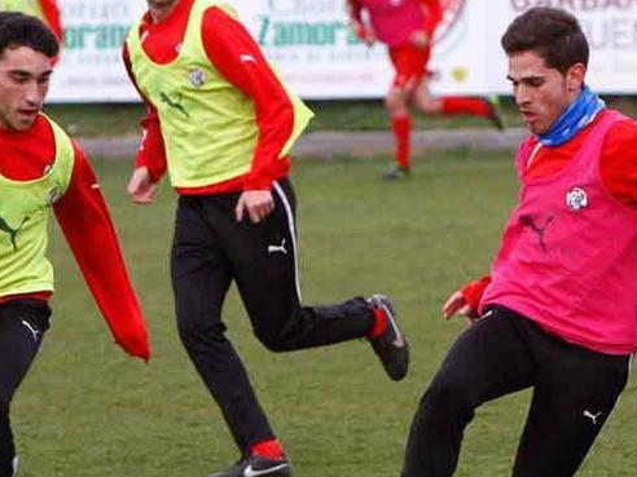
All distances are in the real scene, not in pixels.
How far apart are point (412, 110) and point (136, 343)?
27.9 meters

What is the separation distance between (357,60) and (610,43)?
2301 mm

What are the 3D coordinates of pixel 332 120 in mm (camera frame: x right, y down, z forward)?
(130, -1128, 40574)

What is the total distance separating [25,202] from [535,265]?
1956mm

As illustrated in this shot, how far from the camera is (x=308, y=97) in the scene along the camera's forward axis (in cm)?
3861

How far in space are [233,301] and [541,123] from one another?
43.7 feet

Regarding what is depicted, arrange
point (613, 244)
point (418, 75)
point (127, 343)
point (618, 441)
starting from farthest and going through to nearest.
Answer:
point (418, 75)
point (618, 441)
point (127, 343)
point (613, 244)

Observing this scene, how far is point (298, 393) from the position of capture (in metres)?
18.3

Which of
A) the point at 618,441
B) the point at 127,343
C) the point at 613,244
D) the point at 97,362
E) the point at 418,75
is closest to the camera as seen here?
the point at 613,244

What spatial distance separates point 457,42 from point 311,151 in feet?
6.44

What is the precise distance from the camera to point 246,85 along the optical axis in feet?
48.8

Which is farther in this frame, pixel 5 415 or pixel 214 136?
pixel 214 136

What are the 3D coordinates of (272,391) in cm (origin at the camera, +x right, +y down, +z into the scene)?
(-20, 67, 1849)

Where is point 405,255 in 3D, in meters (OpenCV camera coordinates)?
(0.55, 0.11, 26.90)

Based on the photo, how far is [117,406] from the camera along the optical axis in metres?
17.9

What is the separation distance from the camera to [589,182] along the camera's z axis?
35.9 feet

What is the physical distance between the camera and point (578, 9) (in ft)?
124

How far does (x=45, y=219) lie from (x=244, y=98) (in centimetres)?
248

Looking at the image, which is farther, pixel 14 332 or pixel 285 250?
pixel 285 250

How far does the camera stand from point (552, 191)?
11071 millimetres

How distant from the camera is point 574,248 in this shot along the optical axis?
36.1 ft

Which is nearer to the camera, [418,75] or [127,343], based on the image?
[127,343]

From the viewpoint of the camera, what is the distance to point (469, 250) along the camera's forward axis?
2739 centimetres
